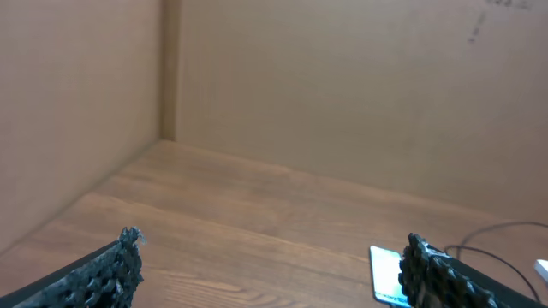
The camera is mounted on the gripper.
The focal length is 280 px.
Comparing the surface at (x=54, y=32) with the surface at (x=457, y=25), the nearer to the camera is the surface at (x=54, y=32).
From where the picture was taken, the surface at (x=204, y=258) is about fifty-nine centimetres away.
The surface at (x=177, y=169) and the surface at (x=204, y=258) are thirty-eight centimetres apart.
The estimated depth of the surface at (x=226, y=59) from the camera is ninety-one centimetres.
The real-world distance between the surface at (x=226, y=59) and the surface at (x=413, y=114) is approximately sixty-three centimetres.
The surface at (x=413, y=114) lies at roughly eighty-nine centimetres from the camera.
